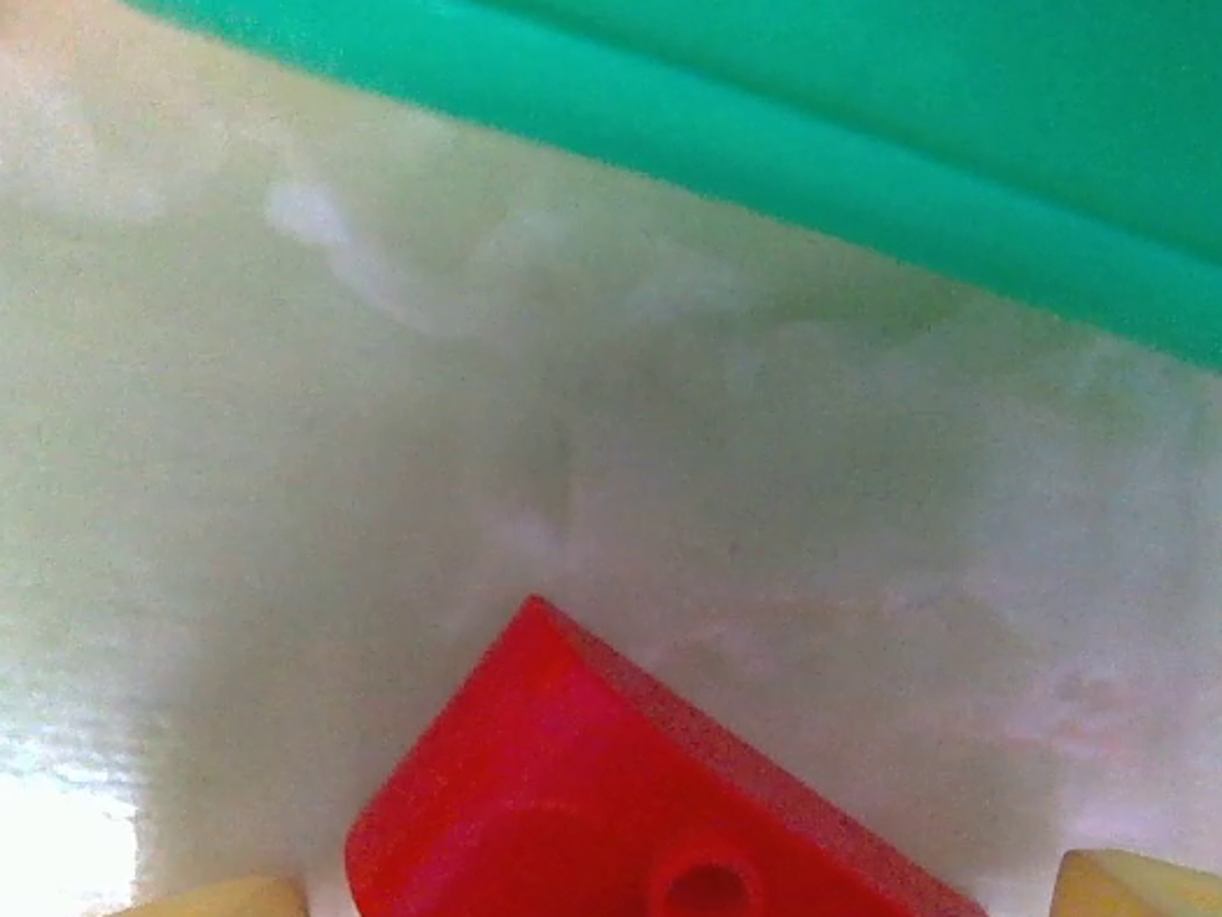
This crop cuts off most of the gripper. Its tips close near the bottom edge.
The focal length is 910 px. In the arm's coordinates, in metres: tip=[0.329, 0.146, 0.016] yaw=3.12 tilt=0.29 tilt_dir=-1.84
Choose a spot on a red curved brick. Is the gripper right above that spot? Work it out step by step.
Red curved brick: pixel (663, 913)
Where the gripper would land: (676, 905)
Offset right in the image ≈ -0.002 m
Offset up in the image ≈ 0.009 m
Image right, in the arm's axes = (cos(yaw), sin(yaw)) = (cos(3.12), sin(3.12)) = (-1.000, 0.022)
Image up, in the arm's axes = (-sin(yaw), cos(yaw)) = (-0.022, -1.000)
Move = offset right × image right + offset up × image up = -0.002 × (-1.000, 0.022) + 0.009 × (-0.022, -1.000) = (0.002, -0.009) m
Target = tip + move = (0.329, 0.146) + (0.002, -0.009) = (0.331, 0.137) m
Length of the move = √(0.002² + (-0.009)²) = 0.009 m
Lined up (within 0.02 m)? 0.009 < 0.02, so yes
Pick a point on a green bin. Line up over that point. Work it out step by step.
Green bin: pixel (957, 129)
Where the gripper would land: (676, 905)
Offset right in the image ≈ 0.016 m
Offset up in the image ≈ 0.065 m
Image right, in the arm's axes = (cos(yaw), sin(yaw)) = (cos(3.12), sin(3.12)) = (-1.000, 0.022)
Image up, in the arm's axes = (-sin(yaw), cos(yaw)) = (-0.022, -1.000)
Move = offset right × image right + offset up × image up = 0.016 × (-1.000, 0.022) + 0.065 × (-0.022, -1.000) = (-0.017, -0.065) m
Target = tip + move = (0.329, 0.146) + (-0.017, -0.065) = (0.312, 0.081) m
Length of the move = √((-0.017)² + (-0.065)²) = 0.067 m
Already lined up (within 0.02 m)? 0.067 ≥ 0.02, so no
